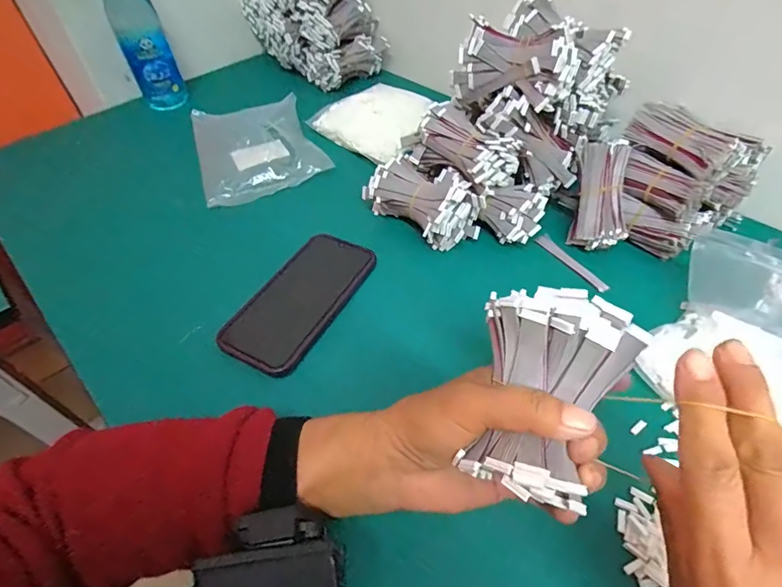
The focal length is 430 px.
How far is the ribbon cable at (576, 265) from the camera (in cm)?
43.5
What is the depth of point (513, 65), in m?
0.379
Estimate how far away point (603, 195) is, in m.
0.408
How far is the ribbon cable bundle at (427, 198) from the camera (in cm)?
45.0
